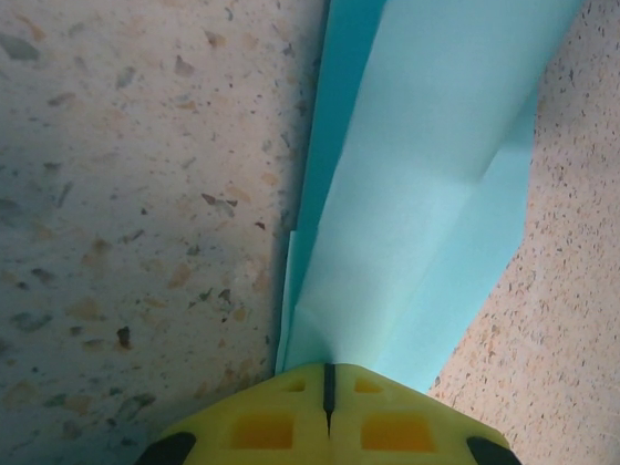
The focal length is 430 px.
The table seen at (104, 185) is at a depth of 2.5 inches.
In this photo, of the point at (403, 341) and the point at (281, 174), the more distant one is the point at (403, 341).
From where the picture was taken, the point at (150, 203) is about 2.7 inches away.
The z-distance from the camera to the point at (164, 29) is 2.6 inches.
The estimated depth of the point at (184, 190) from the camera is 2.8 inches.
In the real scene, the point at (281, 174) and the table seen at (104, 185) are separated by 1.2 inches, point to point.
